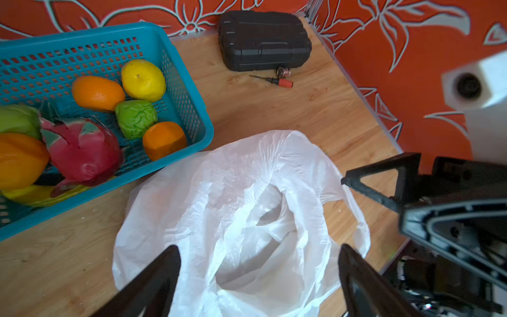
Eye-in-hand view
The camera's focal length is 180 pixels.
(1) To get my fingers lined up with the teal basket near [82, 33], which way and how far do I move sideways? Round it. Use a full sentence.
Solution: The lateral shift required before the jaws line up with the teal basket is 29 centimeters to the left.
(2) To get my fingers lined up with the fruit, which way and how far do I move sideways? Round it. Use a full sentence.
Solution: The lateral shift required before the jaws line up with the fruit is 22 centimeters to the left.
(3) To get my fingers lined up with the plastic bag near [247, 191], which way and how far do I move sideways? Round it. Use a full sentence.
Solution: The lateral shift required before the jaws line up with the plastic bag is 1 centimeter to the left.
(4) remaining TCP advance to the plastic bag? Round it. Use a full sentence.
Solution: Only counting the approach direction, the plastic bag is forward of the fingertip plane by 11 centimeters.
(5) Find the depth of the teal basket. Round it. Use a full sentence.
Solution: The camera is separated from the teal basket by 30 centimeters.
(6) Please tell me how far I should go up or down in the gripper's own frame to center on the teal basket. Round it. Use a full sentence.
Solution: Viewed through the wrist-mounted camera, the teal basket is displaced vertically from the gripper's boresight by 12 centimeters up.
